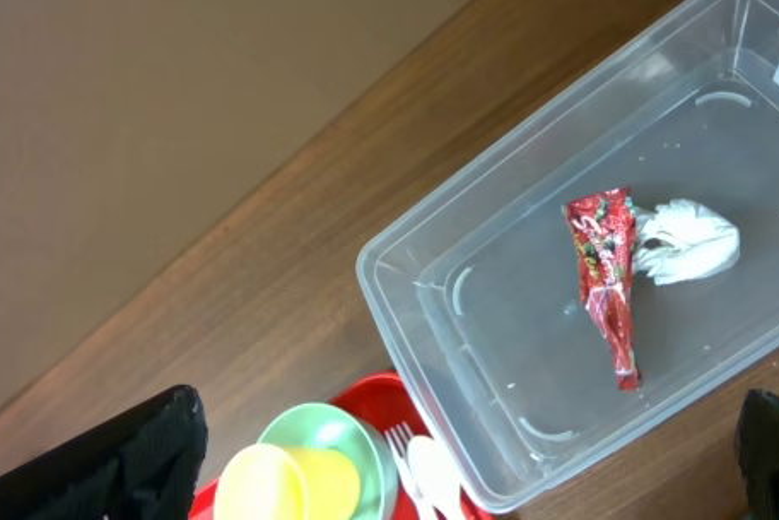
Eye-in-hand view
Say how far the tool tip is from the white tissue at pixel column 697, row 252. Approximately 306 millimetres.
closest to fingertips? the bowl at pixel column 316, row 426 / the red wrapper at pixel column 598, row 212 The red wrapper.
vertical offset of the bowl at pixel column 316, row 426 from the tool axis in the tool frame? Down: 248 millimetres.
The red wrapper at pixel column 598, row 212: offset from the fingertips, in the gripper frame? Right: 88 millimetres / down: 91 millimetres / forward: 281 millimetres.
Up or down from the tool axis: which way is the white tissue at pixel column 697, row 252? Down.
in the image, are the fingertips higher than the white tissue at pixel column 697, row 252 No.
